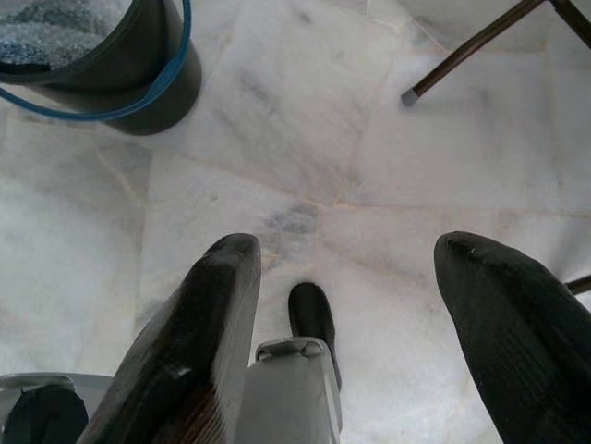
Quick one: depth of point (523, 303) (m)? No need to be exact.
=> Close to 0.06m.
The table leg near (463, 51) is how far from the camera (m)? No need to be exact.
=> The table leg near (463, 51) sits about 0.58m away.
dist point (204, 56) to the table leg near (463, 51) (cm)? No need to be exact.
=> I get 45cm.
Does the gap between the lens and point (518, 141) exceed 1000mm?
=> No.
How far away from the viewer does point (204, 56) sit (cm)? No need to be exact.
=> About 70cm.
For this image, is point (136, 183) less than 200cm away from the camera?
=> Yes.
